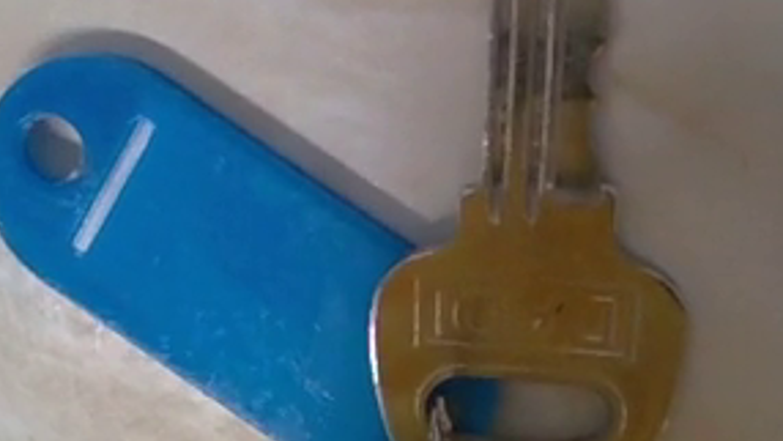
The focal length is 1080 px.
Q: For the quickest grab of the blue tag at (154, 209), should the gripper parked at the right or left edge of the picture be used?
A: left
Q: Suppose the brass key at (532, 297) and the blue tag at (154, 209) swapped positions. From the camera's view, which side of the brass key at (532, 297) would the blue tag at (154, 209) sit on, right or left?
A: right
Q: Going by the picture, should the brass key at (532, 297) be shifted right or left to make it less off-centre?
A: left
